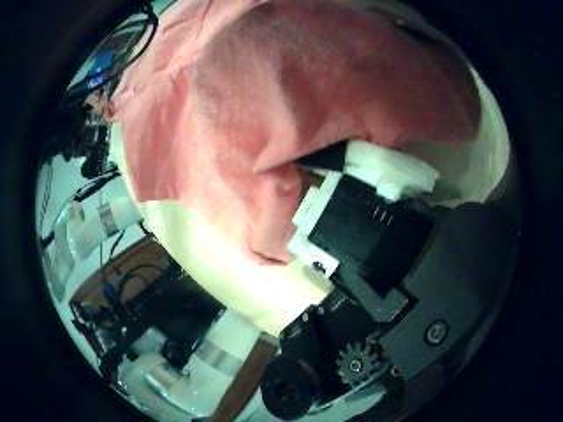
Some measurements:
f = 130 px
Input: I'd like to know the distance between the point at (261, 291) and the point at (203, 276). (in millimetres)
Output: 118mm
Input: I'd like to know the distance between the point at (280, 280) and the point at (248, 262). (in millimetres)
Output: 31mm
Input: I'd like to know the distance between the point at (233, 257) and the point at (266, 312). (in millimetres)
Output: 102mm
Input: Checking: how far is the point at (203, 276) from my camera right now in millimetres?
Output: 180mm
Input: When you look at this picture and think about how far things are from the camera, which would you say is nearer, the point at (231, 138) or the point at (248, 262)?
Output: The point at (231, 138)
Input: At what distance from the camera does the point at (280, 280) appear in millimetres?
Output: 105mm
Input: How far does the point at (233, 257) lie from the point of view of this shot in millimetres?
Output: 117mm
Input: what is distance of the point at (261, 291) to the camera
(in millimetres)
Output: 125mm
